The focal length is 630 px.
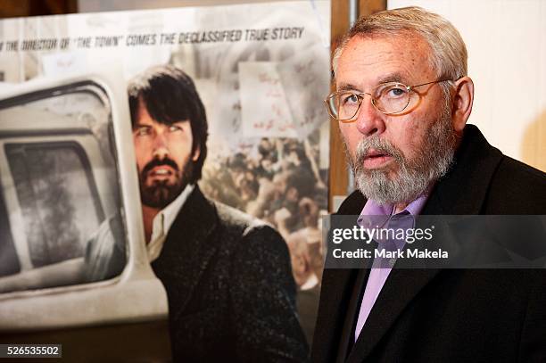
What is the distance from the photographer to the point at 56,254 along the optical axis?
1904 mm

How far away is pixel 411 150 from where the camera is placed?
1.03m

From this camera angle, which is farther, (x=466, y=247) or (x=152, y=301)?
(x=152, y=301)

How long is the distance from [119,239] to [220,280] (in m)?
0.33

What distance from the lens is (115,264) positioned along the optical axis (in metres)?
1.87

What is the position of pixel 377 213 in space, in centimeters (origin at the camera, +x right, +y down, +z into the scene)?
(19, 6, 112)

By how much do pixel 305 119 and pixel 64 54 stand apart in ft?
2.51

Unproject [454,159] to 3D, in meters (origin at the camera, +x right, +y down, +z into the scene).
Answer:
(0.30, -0.04, 1.04)

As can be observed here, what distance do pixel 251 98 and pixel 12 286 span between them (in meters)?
0.95

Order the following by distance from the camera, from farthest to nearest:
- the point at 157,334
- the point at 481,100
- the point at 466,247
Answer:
the point at 157,334 > the point at 481,100 > the point at 466,247

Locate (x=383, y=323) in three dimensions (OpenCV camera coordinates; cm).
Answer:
(16, 21, 94)

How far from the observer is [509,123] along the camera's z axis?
1.54 m

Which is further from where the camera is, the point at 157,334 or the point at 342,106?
the point at 157,334

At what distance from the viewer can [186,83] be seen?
178cm

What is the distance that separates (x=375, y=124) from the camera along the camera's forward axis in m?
1.00

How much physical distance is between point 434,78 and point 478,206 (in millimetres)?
216

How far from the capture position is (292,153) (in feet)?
5.58

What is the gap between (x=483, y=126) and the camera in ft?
5.10

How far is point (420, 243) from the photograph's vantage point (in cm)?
100

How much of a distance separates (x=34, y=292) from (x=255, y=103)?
35.5 inches

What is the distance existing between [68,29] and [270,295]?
0.99m

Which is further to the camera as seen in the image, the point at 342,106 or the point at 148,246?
the point at 148,246

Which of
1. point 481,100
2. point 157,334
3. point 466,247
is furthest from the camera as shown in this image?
point 157,334
